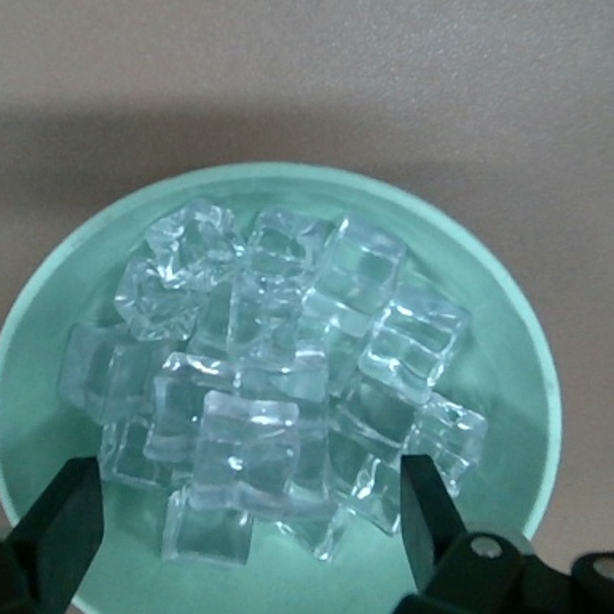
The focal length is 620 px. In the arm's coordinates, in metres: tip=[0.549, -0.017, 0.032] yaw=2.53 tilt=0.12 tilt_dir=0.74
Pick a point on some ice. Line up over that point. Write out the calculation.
Ice: at (270, 378)
Going straight down, the gripper lands at: (254, 447)
Gap right in the picture: about 0.005 m
Gap up in the picture: about 0.021 m
Picture right, in the arm's axes = (cos(yaw), sin(yaw)) = (cos(2.53), sin(2.53)) = (-0.819, 0.574)
Picture up, in the arm's axes = (-sin(yaw), cos(yaw)) = (-0.574, -0.819)
Move = gap right * picture right + gap up * picture up = 0.005 * (-0.819, 0.574) + 0.021 * (-0.574, -0.819) = (-0.016, -0.014) m
New position = tip + move = (0.549, -0.017) + (-0.016, -0.014) = (0.533, -0.031) m
Distance to move = sqrt((-0.016)^2 + (-0.014)^2) = 0.021 m
Lined up already (within 0.02 m)? 0.021 >= 0.02, so no
